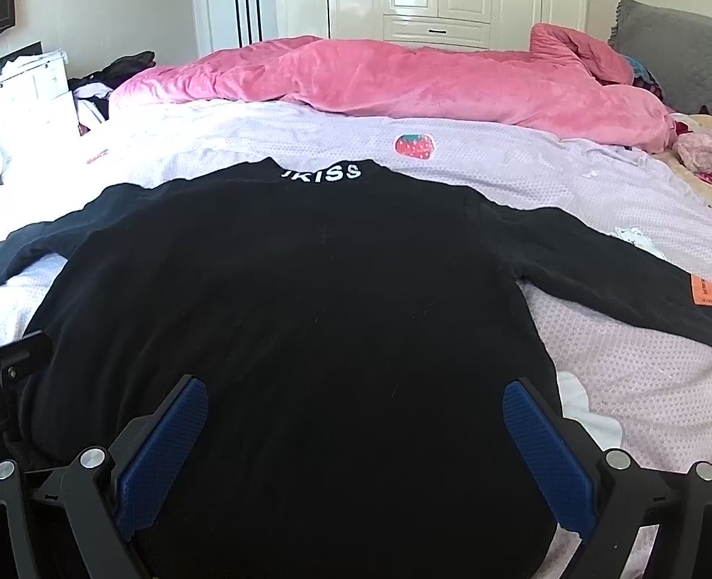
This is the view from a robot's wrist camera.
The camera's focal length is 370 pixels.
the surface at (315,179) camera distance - 16.2 in.
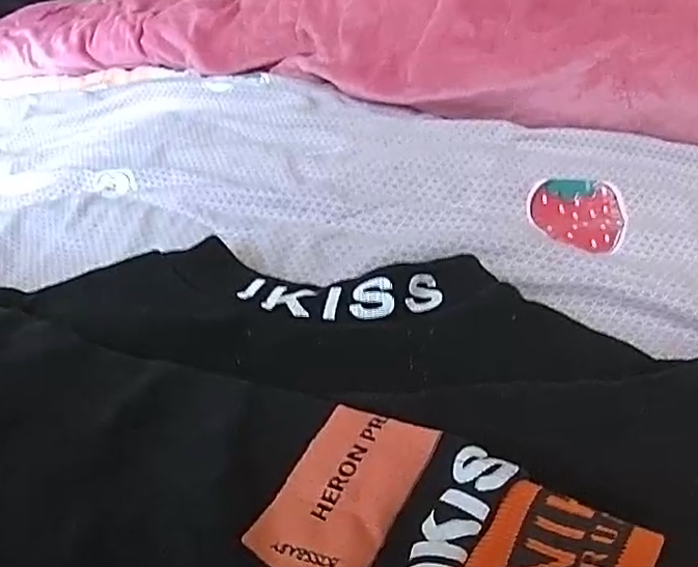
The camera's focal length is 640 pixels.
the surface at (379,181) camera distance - 15.8 in.
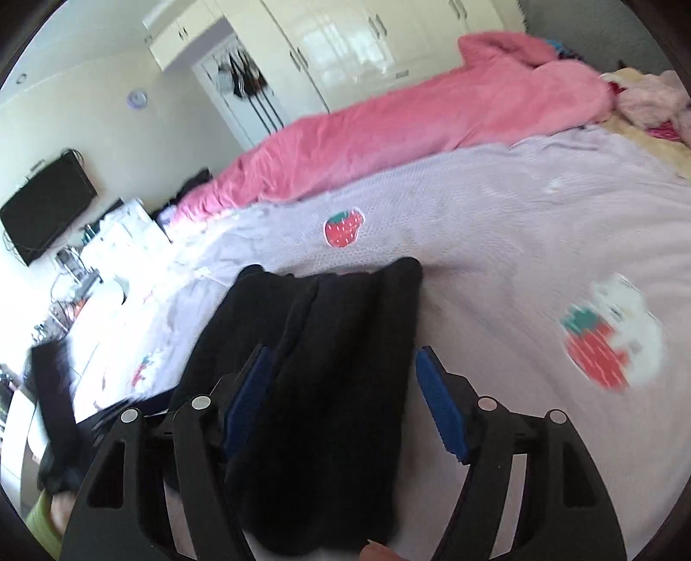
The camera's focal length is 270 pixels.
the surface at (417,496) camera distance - 4.2 in.
